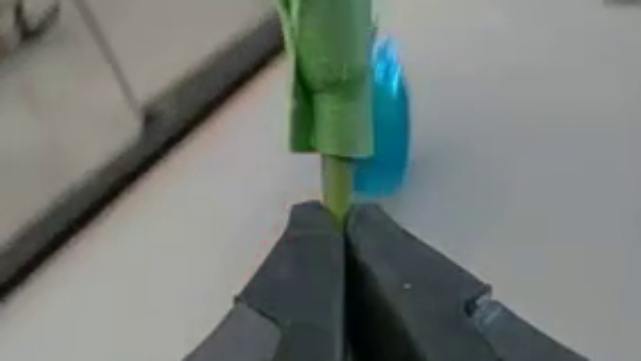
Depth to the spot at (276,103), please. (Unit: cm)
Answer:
66.1 cm
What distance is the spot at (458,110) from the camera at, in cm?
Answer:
60.7 cm
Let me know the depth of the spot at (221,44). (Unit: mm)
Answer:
2521 mm
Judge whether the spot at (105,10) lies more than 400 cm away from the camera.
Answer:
no
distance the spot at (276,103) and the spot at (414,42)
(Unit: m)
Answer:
0.147 m
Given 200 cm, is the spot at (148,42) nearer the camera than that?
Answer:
no
